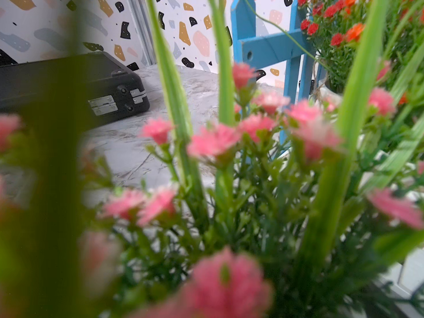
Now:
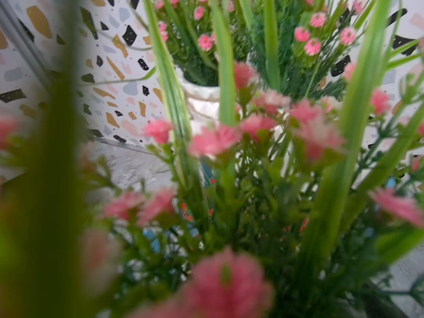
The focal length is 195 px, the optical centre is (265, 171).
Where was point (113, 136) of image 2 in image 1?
[181, 59]
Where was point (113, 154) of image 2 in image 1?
[179, 71]
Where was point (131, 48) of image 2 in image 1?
out of view
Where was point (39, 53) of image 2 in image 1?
out of view
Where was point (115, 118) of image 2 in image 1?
[188, 30]
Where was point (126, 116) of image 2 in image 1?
[201, 23]
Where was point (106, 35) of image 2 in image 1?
out of view
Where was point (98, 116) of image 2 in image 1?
[170, 29]
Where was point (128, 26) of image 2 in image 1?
out of view
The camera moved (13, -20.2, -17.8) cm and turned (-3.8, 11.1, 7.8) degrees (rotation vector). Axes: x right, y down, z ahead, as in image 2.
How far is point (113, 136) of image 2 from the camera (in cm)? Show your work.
Same point in image 1: (181, 59)
Lens distortion: small, but non-square pixels can throw off triangulation
Estimated depth ≈ 70.4 cm
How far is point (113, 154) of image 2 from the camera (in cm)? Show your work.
Same point in image 1: (179, 71)
Lens distortion: small, but non-square pixels can throw off triangulation
Estimated depth ≈ 64.9 cm
